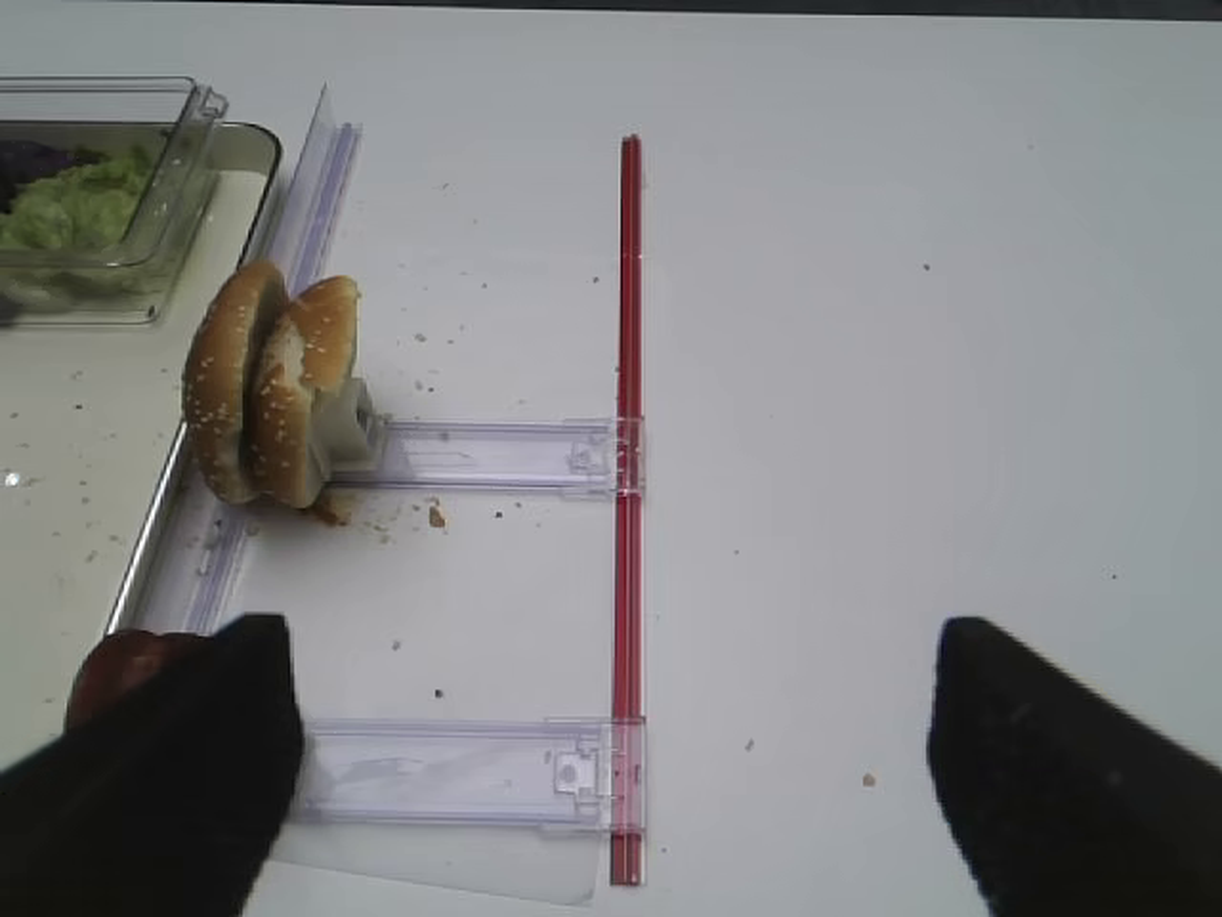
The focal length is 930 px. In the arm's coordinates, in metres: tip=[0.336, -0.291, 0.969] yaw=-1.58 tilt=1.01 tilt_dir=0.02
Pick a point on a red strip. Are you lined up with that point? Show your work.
Red strip: at (625, 480)
Spot straight below the gripper: below the image
Error right in the image: about -0.002 m
Error up in the image: about 0.177 m
Image right, in the arm's axes = (cos(yaw), sin(yaw)) = (cos(-1.58), sin(-1.58)) = (-0.009, -1.000)
Image up, in the arm's axes = (-sin(yaw), cos(yaw)) = (1.000, -0.009)
Move = error right * image right + error up * image up = -0.002 * (-0.009, -1.000) + 0.177 * (1.000, -0.009) = (0.177, 0.000) m
Target = tip + move = (0.336, -0.291) + (0.177, 0.000) = (0.513, -0.291) m
Length of the move = sqrt(0.177^2 + 0.000^2) = 0.177 m
Lined up (within 0.02 m)? 0.177 >= 0.02, so no
